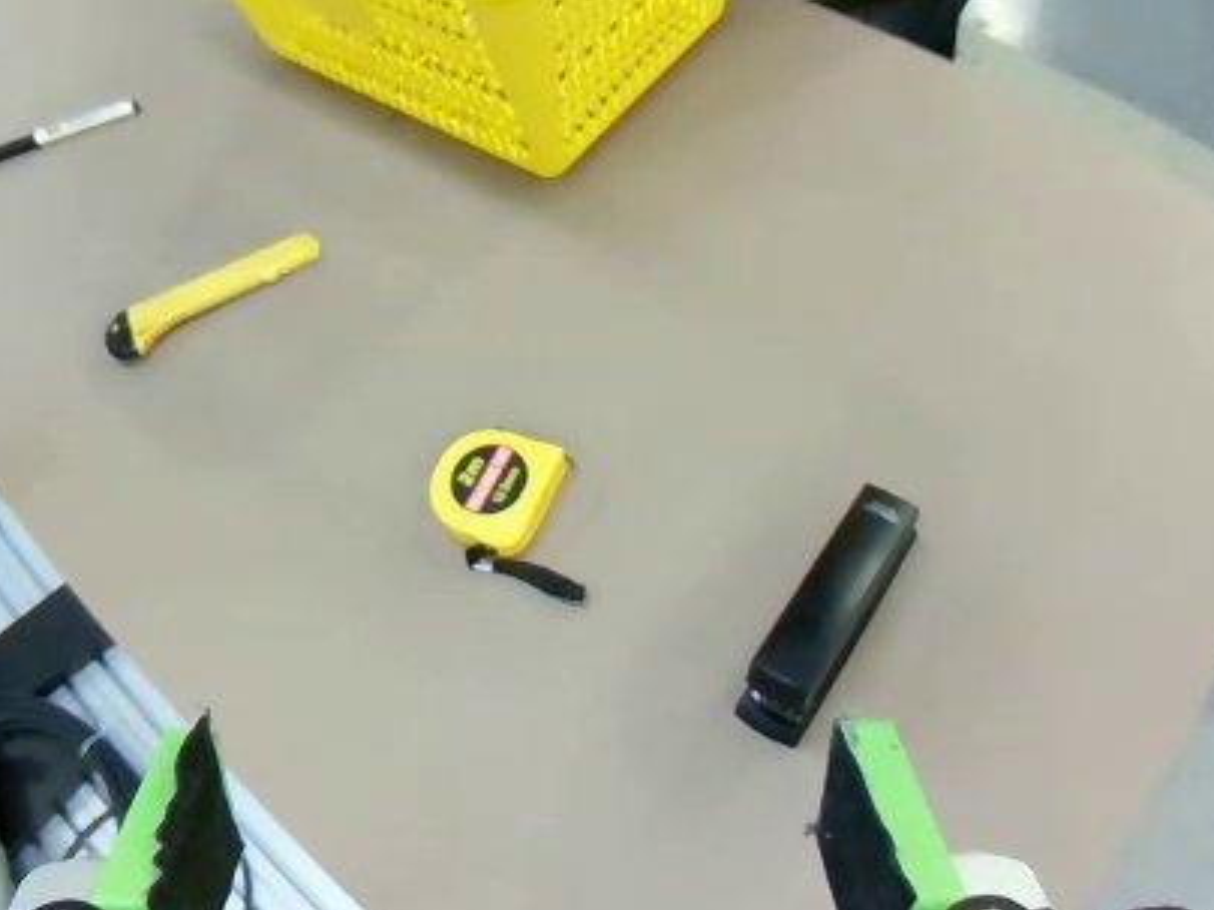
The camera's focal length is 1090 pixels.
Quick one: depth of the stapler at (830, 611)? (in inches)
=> It's about 17.4 in away.
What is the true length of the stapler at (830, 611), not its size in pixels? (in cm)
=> Best guess, 11.9 cm.
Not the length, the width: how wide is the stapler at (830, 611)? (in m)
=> It's about 0.034 m across.
